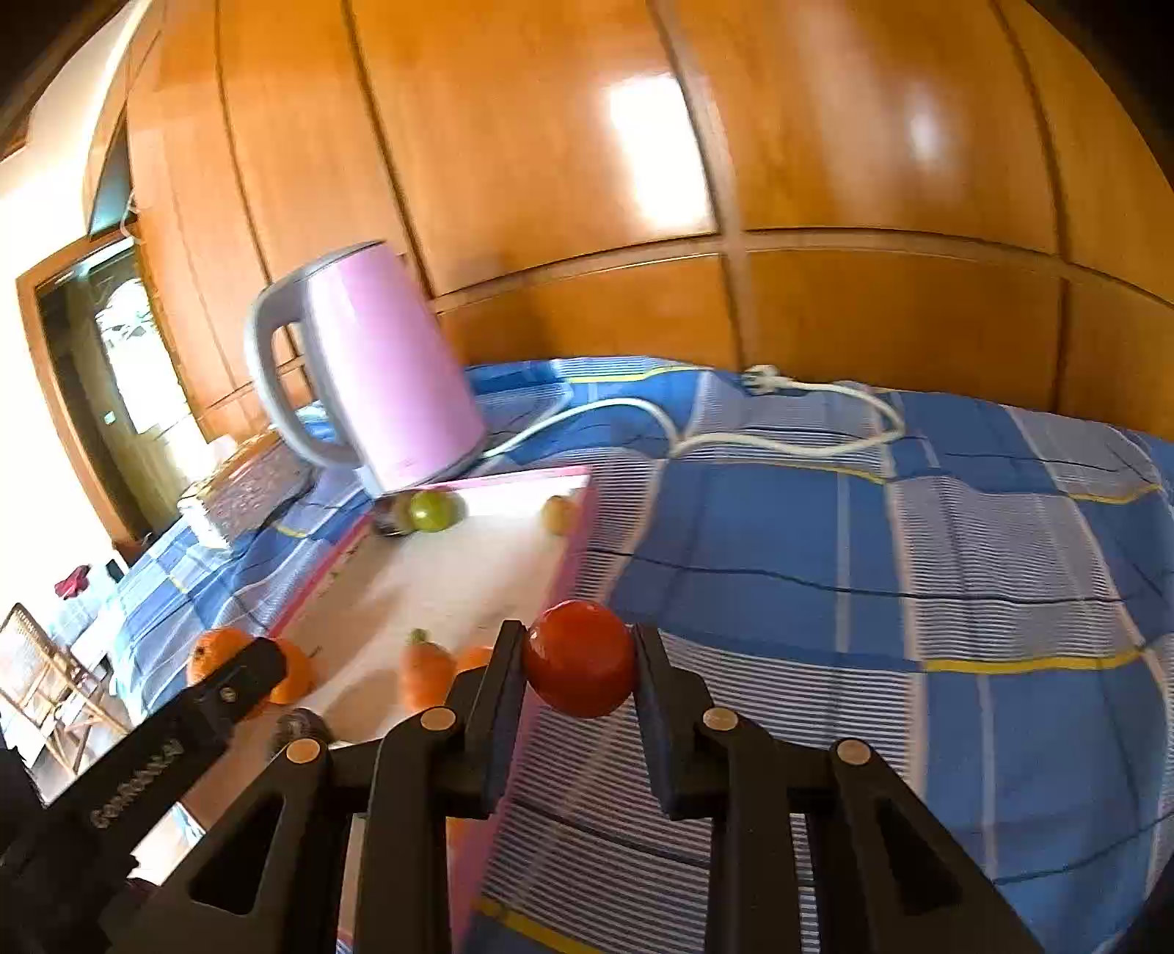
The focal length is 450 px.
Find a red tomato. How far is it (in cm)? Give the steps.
Location: (580, 650)
Opposite edges: (539, 617), (623, 700)
Size in the image = sqrt((623 - 539)**2 + (700 - 617)**2) = 118 px
Actual size ~ 2.9 cm
Depth = focal length * actual size / size in the image = 450 * 2.9 / 118 = 11.1 cm
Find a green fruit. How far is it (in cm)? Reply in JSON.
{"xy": [434, 511], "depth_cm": 33.2}
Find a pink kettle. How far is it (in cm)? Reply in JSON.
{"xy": [389, 382], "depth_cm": 35.8}
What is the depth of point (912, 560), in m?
0.208
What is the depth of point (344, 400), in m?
0.352
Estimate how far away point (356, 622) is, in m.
0.273
